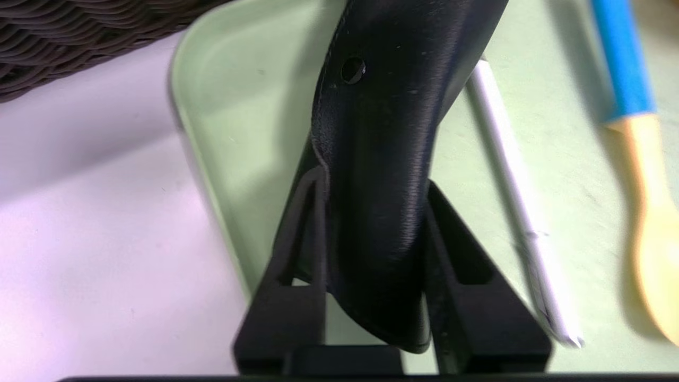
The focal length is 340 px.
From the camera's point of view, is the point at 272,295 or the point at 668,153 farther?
the point at 668,153

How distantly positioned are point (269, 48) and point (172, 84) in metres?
0.05

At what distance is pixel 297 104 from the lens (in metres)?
0.17

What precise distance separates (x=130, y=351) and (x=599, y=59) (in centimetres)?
26.3

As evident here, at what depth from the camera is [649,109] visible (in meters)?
0.15

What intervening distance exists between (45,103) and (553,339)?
10.41 inches

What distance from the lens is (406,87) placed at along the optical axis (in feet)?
0.32

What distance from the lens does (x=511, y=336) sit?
65mm

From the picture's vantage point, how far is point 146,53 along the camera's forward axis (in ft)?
0.56

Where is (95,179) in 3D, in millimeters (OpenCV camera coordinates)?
(-115, -5, 162)

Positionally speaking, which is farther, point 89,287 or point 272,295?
point 89,287

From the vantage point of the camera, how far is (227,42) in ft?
0.56

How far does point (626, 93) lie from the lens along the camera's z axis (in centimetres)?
15.2

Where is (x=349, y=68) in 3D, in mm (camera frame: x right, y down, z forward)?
(4, -39, 109)

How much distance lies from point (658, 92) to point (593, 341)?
0.13 meters

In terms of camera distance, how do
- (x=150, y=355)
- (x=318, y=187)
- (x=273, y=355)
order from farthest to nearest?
1. (x=150, y=355)
2. (x=318, y=187)
3. (x=273, y=355)

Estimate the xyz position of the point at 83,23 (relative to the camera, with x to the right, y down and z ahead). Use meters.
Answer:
(-0.099, -0.064, 0.132)

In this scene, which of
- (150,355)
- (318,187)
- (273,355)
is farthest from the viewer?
(150,355)

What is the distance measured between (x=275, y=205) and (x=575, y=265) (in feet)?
0.46

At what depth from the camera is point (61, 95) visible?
168 mm

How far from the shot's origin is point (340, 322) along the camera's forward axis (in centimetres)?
14.6

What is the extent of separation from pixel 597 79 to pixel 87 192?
0.836ft

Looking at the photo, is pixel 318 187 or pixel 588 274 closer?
pixel 318 187
